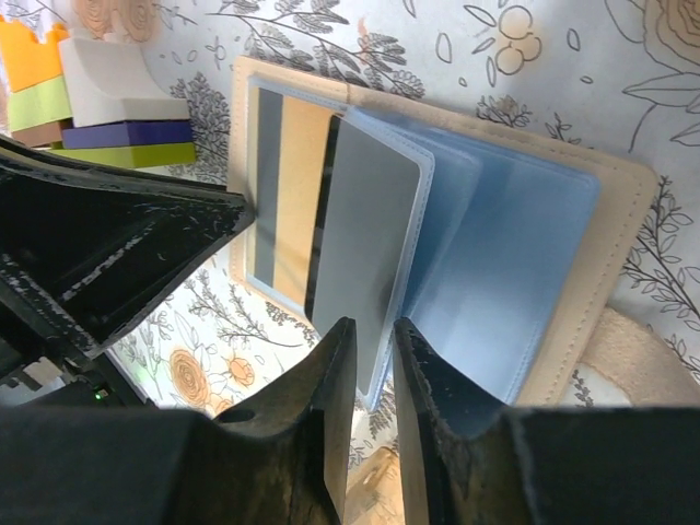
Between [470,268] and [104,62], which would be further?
[104,62]

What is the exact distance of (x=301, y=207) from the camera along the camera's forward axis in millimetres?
186

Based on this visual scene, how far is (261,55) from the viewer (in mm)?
192

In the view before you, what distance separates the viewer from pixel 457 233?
147mm

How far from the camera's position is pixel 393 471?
8.14 inches

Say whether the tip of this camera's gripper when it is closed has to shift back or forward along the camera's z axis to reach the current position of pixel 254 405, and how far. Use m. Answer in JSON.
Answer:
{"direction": "back", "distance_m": 0.069}

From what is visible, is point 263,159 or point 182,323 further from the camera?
point 182,323

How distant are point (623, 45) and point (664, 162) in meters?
0.032

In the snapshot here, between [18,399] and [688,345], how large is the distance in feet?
1.356

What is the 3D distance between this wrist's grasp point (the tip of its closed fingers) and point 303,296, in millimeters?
55

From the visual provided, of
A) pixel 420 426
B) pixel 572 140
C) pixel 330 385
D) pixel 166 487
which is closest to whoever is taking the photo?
pixel 166 487

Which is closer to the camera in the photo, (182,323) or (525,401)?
(525,401)

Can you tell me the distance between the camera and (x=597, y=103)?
12.3 centimetres

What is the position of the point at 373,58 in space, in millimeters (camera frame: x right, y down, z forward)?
(8, -70, 162)

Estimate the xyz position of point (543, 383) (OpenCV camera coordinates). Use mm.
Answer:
(60, 37, 142)

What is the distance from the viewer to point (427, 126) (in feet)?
0.502

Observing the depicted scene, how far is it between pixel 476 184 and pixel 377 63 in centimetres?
5.7

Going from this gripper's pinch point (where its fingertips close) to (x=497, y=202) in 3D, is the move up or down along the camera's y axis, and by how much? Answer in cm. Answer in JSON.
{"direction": "up", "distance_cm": 3.8}

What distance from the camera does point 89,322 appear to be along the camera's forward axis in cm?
16.5

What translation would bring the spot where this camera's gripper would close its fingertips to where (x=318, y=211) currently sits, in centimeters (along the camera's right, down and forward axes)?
(-1.9, -3.9, 3.1)

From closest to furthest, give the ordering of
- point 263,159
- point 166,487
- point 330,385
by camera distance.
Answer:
1. point 166,487
2. point 330,385
3. point 263,159

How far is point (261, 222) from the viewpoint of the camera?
0.203 m

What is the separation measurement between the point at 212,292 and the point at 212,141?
80mm

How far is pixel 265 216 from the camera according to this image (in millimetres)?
201

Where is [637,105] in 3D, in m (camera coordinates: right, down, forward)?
(0.074, -0.041, 0.118)

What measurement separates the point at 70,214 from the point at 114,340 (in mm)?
45

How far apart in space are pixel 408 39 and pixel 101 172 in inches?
4.85
